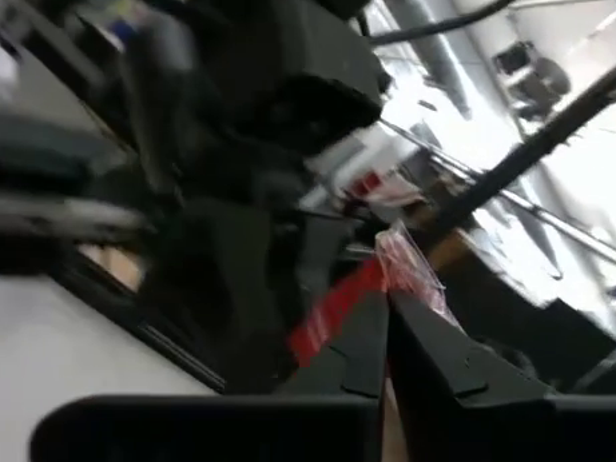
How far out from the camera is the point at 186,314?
169 mm

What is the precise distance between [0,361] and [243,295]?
45.1 centimetres

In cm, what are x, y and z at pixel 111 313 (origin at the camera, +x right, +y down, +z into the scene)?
(-28.3, 12.0, 64.9)

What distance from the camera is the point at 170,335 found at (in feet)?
2.35

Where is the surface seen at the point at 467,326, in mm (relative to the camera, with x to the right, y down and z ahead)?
(1248, 749, 3278)

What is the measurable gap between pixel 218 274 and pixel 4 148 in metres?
0.07

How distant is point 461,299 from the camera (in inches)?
138.38

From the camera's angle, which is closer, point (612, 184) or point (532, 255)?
point (612, 184)

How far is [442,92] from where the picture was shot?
4.37 metres

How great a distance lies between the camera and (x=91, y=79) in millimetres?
866

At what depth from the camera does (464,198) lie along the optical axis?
2.217 ft

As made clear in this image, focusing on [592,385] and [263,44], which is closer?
[263,44]

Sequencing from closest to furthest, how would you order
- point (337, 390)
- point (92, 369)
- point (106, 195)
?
point (337, 390), point (106, 195), point (92, 369)

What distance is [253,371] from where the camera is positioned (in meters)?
0.14

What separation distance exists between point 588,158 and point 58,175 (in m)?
4.12

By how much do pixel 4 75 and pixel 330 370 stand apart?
1.69m

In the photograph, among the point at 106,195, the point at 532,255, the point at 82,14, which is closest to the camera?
the point at 106,195

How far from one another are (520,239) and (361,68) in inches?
174.96

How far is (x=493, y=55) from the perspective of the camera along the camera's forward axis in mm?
3871

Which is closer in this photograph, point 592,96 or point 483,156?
point 592,96

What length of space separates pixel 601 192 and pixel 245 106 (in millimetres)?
4155

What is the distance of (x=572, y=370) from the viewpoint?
186.9 centimetres

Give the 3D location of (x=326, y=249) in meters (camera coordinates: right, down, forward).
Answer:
(0.008, 0.007, 0.178)
